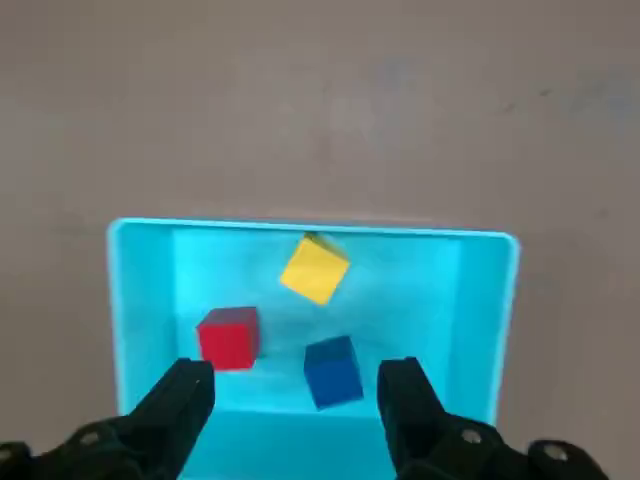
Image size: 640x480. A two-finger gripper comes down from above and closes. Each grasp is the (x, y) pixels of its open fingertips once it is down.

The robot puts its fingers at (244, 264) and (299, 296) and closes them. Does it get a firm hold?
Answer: No

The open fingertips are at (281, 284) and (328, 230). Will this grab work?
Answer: No

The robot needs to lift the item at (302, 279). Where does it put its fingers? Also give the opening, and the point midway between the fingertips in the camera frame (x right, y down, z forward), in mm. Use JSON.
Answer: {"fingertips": [[285, 250], [347, 273]], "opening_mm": 62, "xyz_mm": [-6, 17, 365]}

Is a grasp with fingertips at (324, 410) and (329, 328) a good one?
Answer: Yes

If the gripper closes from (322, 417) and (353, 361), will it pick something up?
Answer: No

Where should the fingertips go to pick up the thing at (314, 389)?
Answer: [[301, 379], [368, 361]]

